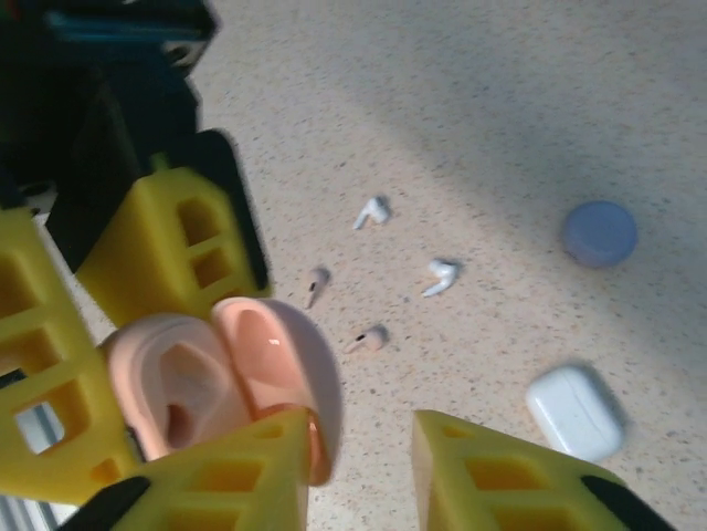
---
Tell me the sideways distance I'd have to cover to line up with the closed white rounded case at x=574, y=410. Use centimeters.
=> 14.0 cm to the right
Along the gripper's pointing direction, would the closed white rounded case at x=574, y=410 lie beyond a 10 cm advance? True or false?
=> true
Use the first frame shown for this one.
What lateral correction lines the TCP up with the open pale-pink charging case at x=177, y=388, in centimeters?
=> 3.6 cm to the left
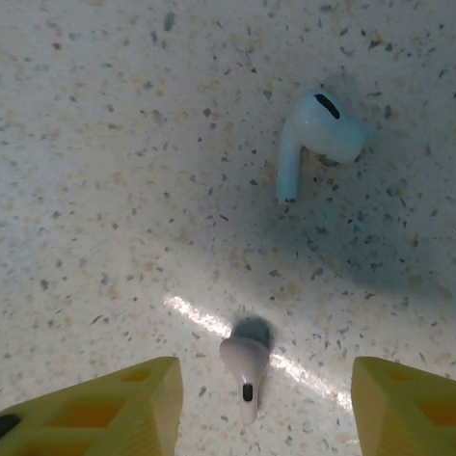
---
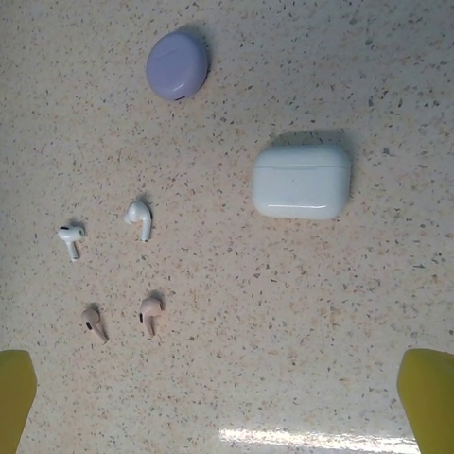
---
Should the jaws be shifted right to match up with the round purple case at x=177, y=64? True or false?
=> false
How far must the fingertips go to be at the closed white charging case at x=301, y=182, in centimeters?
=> 14.9 cm
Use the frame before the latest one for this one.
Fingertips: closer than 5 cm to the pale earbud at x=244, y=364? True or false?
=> true
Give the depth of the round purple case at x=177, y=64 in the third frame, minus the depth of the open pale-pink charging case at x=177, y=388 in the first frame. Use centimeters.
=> 17.9 cm
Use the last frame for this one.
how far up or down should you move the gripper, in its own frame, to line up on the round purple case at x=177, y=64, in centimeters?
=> 6.2 cm up
